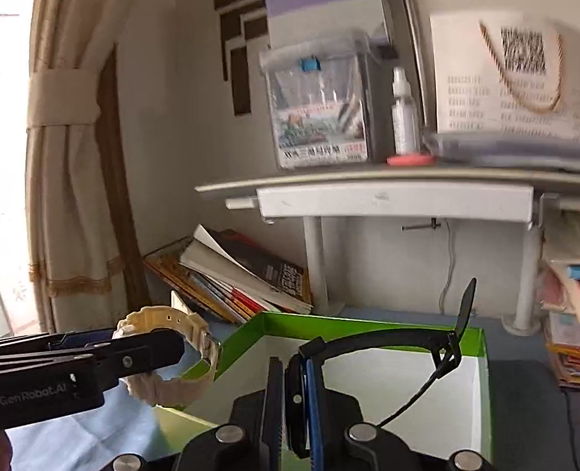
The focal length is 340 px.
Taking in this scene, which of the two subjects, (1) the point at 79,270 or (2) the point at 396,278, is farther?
(2) the point at 396,278

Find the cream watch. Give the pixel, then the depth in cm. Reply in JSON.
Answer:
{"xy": [183, 392], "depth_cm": 15.5}

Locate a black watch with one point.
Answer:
[385, 342]

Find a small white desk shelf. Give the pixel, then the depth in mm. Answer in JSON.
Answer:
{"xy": [412, 192], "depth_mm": 259}

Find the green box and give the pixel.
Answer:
(482, 364)

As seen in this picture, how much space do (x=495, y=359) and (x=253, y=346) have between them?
1.033ft

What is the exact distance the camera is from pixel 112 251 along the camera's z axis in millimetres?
516

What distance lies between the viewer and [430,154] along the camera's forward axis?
1.043 ft

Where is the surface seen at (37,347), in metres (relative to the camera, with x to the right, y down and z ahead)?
(-0.145, 0.058, 0.148)

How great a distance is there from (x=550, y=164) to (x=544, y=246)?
218 millimetres

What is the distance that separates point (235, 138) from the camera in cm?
65.6

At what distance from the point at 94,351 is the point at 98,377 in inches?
0.57

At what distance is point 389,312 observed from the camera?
0.578 metres

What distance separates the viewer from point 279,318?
41.6 cm

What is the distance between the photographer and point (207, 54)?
643 millimetres

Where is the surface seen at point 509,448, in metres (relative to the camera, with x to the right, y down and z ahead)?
(0.202, 0.186, 0.216)

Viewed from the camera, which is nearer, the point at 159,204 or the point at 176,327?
the point at 176,327

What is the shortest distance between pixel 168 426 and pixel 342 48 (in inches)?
17.83

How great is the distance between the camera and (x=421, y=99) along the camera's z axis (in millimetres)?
466

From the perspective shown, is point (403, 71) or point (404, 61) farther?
point (404, 61)

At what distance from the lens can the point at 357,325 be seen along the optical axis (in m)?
0.372
